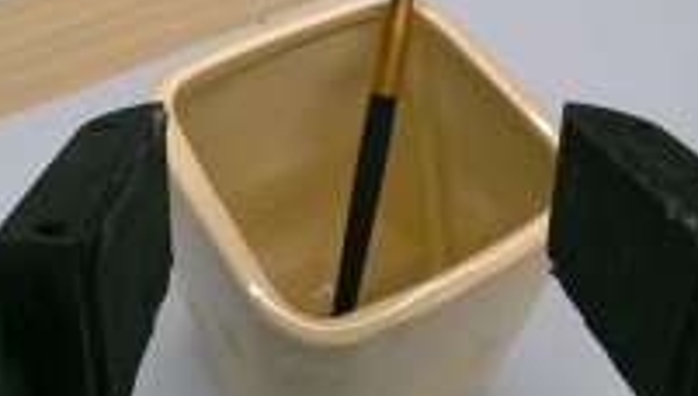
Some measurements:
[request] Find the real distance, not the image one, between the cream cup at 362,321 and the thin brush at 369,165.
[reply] 5.6 centimeters.
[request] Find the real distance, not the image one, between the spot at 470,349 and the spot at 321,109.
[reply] 7.8 centimeters.
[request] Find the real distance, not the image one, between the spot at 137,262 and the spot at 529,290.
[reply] 11.4 centimeters.
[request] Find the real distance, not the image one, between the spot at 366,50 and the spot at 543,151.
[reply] 5.9 centimeters.
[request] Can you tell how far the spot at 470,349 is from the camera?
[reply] 18.6 centimeters.
